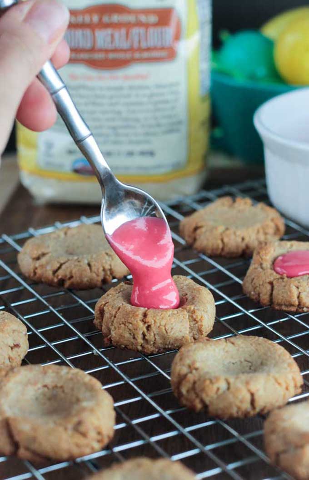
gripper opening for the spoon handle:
0.3 in.
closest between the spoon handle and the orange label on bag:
The spoon handle.
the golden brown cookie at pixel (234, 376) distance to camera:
18.0 in.
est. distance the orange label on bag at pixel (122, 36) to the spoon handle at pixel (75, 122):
5.3 in.
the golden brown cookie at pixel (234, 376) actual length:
2.2 in.
